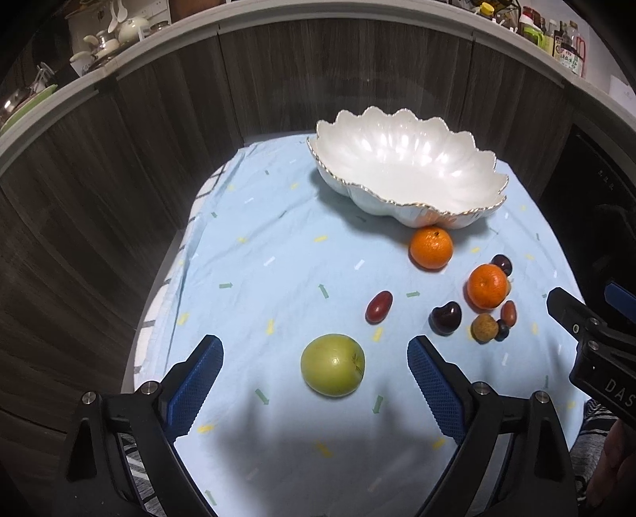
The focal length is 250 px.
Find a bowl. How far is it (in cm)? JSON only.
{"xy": [405, 175], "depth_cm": 34.6}
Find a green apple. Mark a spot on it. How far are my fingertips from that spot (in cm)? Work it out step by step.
Where the fingertips would meet: pixel (314, 334), depth: about 13.1 cm
Green apple: pixel (332, 364), depth: about 15.9 cm
Ahead = object depth - fingertip depth = 15.9 - 13.1 = 2.8 cm
Right of the fingertips: about 1.2 cm
Down from the fingertips: about 2.9 cm
Total distance = sqrt(ahead^2 + right^2 + down^2) = sqrt(2.8^2 + 1.2^2 + 2.9^2) = 4.2 cm
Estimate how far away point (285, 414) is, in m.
0.173
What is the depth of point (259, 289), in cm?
24.3
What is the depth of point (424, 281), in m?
0.240
